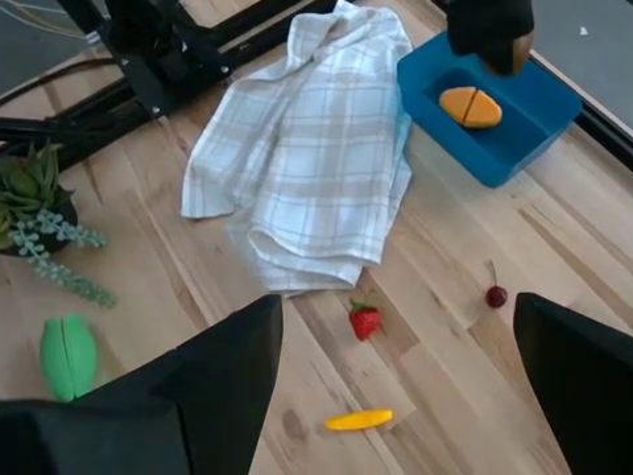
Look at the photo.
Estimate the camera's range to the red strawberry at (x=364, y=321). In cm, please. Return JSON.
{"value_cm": 42.5}

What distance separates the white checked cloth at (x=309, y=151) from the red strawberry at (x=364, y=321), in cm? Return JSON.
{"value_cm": 21.9}

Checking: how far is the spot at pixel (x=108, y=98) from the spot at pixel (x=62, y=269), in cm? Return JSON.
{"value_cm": 24.7}

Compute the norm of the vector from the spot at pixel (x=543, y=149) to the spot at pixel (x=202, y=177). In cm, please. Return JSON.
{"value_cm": 41.0}

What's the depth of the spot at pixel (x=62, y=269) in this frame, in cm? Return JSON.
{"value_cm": 52.0}

